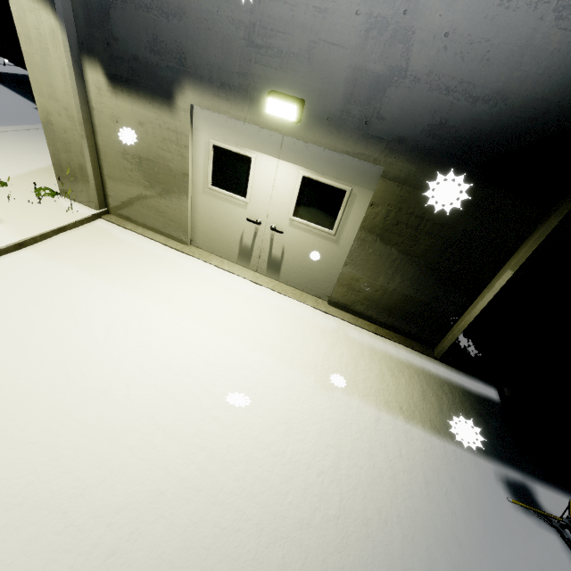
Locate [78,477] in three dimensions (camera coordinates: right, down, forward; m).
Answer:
(-1.88, 1.75, 2.59)

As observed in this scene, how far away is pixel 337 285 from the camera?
5.00m

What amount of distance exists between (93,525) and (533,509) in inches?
176

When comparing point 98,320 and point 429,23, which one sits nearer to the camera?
point 429,23

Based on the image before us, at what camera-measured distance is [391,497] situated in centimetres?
303

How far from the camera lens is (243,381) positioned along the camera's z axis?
3715mm

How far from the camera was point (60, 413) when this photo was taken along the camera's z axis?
296 centimetres

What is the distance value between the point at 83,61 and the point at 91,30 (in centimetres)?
49

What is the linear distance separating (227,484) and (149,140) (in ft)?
16.9

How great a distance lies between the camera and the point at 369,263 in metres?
4.57

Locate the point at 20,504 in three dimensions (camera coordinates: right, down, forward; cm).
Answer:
(-221, 183, 238)

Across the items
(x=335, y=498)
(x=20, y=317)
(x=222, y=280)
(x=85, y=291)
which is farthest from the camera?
(x=222, y=280)

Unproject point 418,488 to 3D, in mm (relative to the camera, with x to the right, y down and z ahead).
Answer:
(1479, 2251, 3166)

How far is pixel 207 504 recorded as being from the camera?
2.65 meters

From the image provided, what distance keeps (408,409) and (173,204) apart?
17.0ft

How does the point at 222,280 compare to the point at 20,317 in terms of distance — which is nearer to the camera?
the point at 20,317

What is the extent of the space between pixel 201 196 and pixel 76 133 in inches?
94.9

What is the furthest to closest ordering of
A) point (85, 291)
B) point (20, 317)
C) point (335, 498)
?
point (85, 291) > point (20, 317) > point (335, 498)

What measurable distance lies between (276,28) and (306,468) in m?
5.08

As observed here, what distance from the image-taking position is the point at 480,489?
130 inches

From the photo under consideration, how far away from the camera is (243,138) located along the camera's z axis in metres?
4.33

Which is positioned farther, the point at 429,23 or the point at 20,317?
the point at 20,317

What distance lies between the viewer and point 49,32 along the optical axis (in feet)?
13.9
